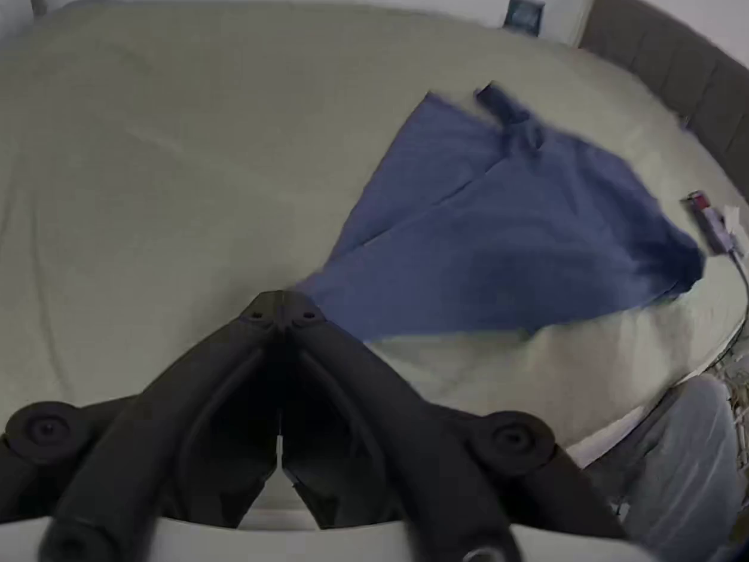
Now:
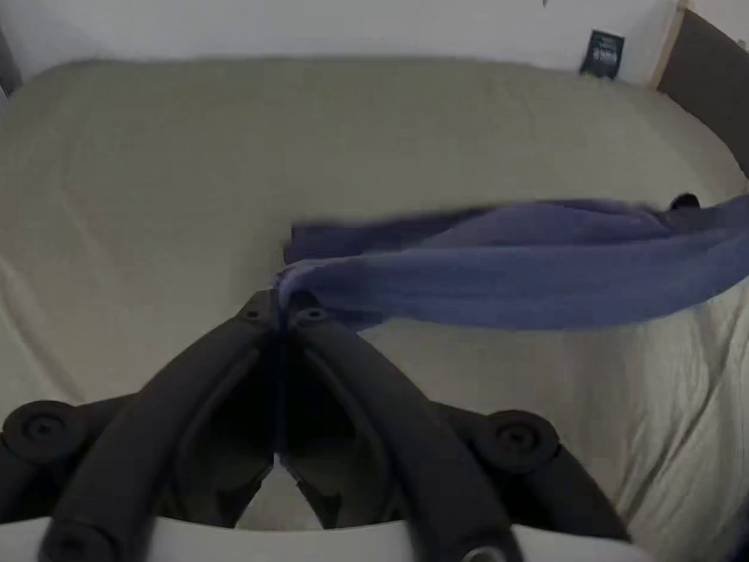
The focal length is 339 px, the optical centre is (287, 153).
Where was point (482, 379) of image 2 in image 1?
[415, 107]
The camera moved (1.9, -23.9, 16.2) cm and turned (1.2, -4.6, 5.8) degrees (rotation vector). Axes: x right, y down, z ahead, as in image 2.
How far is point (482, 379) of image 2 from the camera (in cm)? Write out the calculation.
In image 1: (415, 107)
Lens distortion: too large to triangulate
Estimated depth ≈ 19.8 cm
